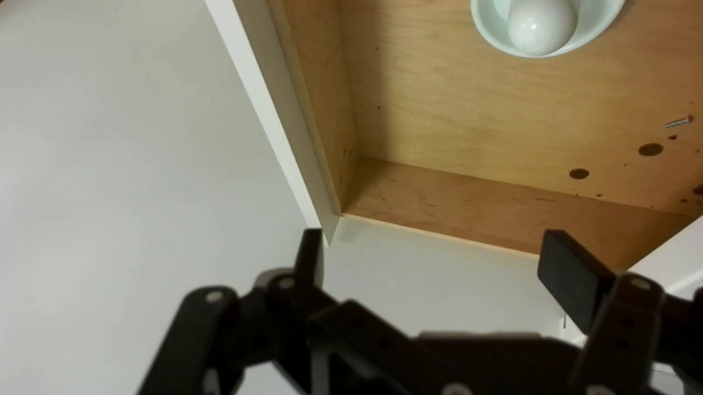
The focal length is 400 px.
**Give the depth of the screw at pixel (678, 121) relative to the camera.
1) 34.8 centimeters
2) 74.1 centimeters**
1

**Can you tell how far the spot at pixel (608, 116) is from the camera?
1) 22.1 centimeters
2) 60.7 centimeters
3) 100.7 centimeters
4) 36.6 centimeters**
4

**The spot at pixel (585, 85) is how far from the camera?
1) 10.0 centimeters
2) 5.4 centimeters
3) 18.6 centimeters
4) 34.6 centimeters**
4

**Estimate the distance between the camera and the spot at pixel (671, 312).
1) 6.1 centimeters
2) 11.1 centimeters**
2

